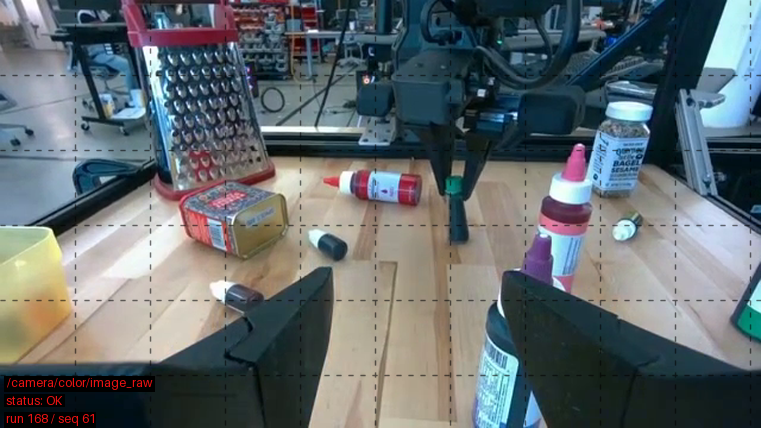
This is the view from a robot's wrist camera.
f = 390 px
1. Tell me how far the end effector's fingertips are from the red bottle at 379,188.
around 343 mm
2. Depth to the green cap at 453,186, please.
around 357 mm
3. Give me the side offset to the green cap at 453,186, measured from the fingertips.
right by 53 mm
